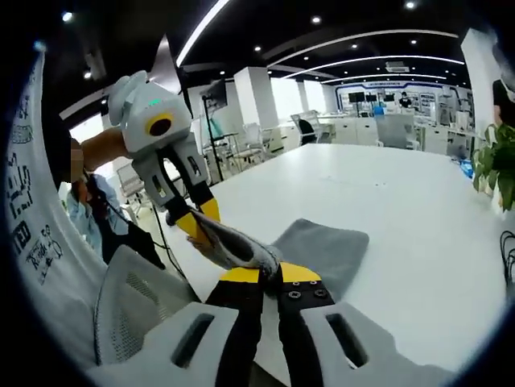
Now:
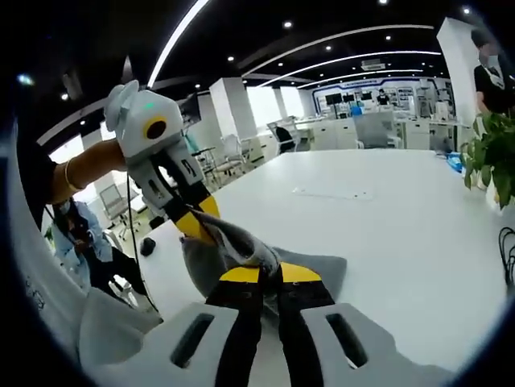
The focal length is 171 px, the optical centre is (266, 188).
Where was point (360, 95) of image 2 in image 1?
[383, 96]
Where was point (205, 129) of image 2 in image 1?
[230, 114]
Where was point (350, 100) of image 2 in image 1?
[372, 100]
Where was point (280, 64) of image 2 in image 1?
[305, 58]
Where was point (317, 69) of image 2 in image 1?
[342, 66]
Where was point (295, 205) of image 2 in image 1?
[321, 189]
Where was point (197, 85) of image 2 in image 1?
[222, 72]
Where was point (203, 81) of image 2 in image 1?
[228, 68]
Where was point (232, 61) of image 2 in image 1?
[259, 51]
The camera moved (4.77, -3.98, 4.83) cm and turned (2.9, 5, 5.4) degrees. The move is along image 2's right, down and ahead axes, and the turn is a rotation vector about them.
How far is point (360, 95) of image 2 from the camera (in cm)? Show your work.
Match in image 1: (383, 96)
Lens distortion: too large to triangulate
Estimated depth ≈ 454.2 cm
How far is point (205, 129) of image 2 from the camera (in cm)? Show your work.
Match in image 1: (230, 114)
Lens distortion: too large to triangulate
Estimated depth ≈ 465.8 cm
